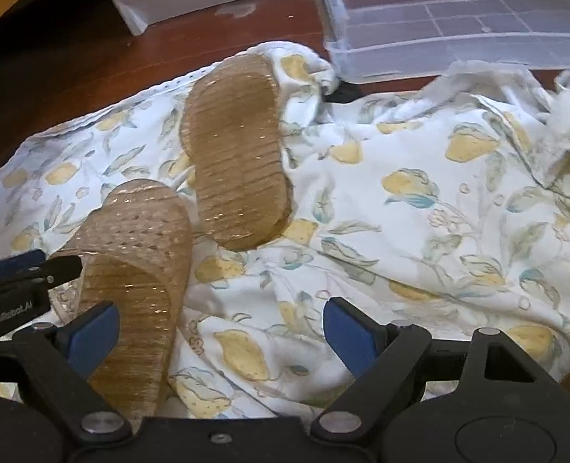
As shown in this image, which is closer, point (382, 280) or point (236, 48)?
point (382, 280)

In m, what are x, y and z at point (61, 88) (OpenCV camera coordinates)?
(-0.361, -0.236, 0.562)

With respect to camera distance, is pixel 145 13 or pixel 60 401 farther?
pixel 145 13

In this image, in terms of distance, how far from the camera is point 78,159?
402 mm

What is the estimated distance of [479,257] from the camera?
256 millimetres

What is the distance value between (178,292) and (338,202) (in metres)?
0.130

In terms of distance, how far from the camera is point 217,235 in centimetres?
29.9

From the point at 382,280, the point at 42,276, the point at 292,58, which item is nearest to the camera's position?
the point at 42,276

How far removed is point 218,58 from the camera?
481 mm

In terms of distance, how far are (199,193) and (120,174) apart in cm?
12.0

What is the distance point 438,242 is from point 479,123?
108mm

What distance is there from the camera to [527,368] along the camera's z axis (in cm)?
7.4

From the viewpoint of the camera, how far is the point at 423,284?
0.232 meters

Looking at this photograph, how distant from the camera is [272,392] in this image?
229 mm

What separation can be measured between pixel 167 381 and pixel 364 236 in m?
0.157

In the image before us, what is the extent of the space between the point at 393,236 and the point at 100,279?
0.650 ft

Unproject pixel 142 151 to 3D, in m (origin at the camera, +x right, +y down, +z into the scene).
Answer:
(-0.148, -0.084, 0.399)

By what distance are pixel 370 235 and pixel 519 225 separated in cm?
10.5

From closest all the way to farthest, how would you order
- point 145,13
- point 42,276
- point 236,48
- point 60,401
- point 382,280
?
point 60,401 → point 42,276 → point 382,280 → point 236,48 → point 145,13

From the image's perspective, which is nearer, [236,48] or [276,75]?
[276,75]

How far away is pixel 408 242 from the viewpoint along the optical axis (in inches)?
10.63

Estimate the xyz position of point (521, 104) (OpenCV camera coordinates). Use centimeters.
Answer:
(21.0, -10.5, 29.6)

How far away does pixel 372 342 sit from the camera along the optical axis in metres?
0.103
